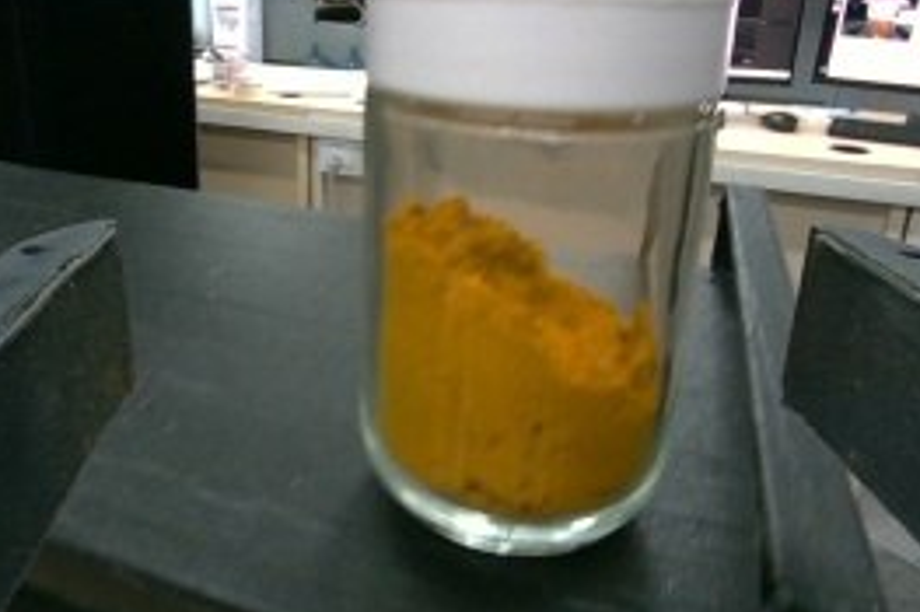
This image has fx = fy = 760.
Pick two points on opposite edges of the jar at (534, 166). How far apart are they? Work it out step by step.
Physical size ≈ 5.8 cm
Edges: (369, 163), (708, 171)
Size in the image = √((708 - 369)² + (171 - 163)²) = 339 px
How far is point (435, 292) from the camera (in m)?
0.128
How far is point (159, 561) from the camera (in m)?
0.135
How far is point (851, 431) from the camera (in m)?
0.088
